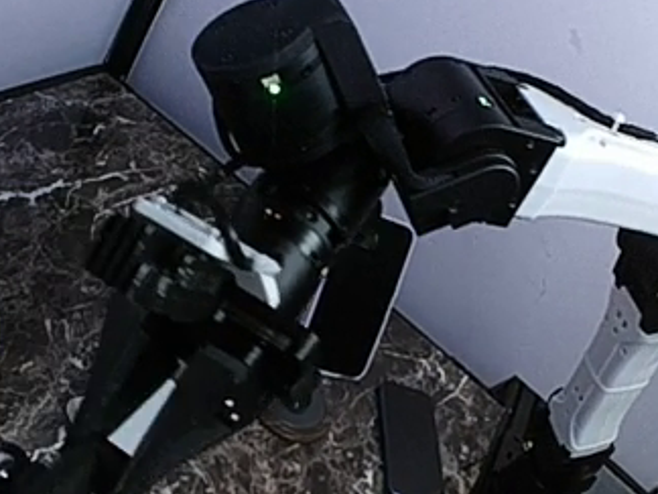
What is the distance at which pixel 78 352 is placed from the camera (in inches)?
22.63

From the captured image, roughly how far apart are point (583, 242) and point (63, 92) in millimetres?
682

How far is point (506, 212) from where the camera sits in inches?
13.15

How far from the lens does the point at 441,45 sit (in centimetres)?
81.5

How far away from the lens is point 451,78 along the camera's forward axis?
0.340 meters

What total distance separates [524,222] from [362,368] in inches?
13.30

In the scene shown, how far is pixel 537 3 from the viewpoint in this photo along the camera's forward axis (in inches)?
29.54

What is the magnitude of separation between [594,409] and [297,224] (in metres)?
0.394

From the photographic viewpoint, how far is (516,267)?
877mm

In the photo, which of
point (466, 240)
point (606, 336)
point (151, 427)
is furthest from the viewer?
point (466, 240)

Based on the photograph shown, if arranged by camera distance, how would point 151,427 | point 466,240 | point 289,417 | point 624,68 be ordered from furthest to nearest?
point 466,240
point 624,68
point 289,417
point 151,427

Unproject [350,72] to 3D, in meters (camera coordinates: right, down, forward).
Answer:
(0.010, -0.075, 0.294)

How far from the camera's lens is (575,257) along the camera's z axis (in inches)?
33.07

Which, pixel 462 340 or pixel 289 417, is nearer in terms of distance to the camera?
pixel 289 417

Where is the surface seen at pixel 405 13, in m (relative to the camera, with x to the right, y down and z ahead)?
(0.098, -0.282, 0.818)

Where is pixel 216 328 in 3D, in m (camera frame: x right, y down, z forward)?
(-0.046, 0.033, 0.281)

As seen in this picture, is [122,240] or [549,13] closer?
[122,240]

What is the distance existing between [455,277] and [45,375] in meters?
0.554

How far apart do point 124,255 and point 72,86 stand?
2.377 ft

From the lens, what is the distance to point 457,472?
0.732 metres

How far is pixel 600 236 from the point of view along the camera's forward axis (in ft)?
2.682

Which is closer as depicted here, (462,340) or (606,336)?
(606,336)

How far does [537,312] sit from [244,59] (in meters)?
0.703
